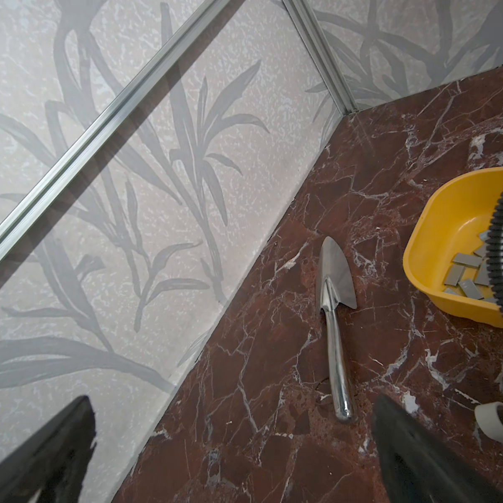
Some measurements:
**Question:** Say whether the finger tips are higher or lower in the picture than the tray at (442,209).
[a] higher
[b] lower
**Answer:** [b]

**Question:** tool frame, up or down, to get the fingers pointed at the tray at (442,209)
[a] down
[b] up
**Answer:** [a]

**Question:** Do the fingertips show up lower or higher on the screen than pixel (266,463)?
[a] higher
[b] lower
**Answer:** [a]

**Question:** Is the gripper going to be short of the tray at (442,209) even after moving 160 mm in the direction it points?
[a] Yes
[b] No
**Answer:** [a]

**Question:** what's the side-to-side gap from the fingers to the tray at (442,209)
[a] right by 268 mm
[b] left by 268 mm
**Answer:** [a]

